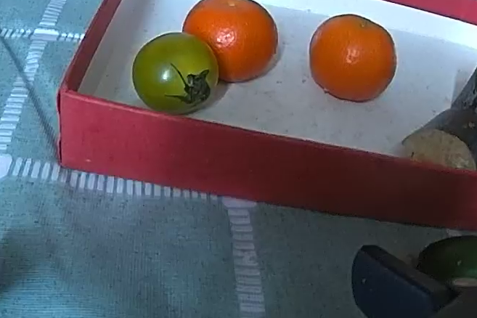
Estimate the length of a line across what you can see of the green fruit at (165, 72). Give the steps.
Real span ~ 3.4 cm
Edges: (132, 72), (218, 72)
Span in the image = 218 - 132 = 86 px
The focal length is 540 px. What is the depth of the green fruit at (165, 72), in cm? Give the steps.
Distance from the camera = focal length * real span / span in the image = 540 * 3.4 / 86 = 21.3 cm
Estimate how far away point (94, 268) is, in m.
0.163
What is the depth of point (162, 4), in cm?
32.0
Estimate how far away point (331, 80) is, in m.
0.247
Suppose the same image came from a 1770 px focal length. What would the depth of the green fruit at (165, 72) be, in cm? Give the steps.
Distance from the camera = focal length * real span / span in the image = 1770 * 3.4 / 86 = 70.0 cm
